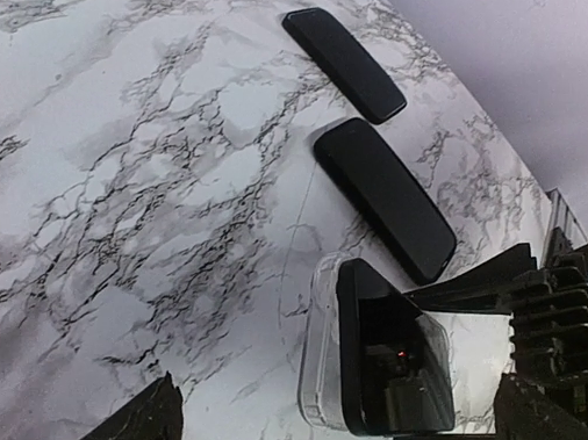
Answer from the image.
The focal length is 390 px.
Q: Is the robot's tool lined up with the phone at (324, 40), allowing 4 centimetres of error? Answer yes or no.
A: no
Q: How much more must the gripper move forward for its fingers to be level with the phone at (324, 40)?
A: 355 millimetres
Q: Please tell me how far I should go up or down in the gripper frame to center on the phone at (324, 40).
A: up 78 millimetres
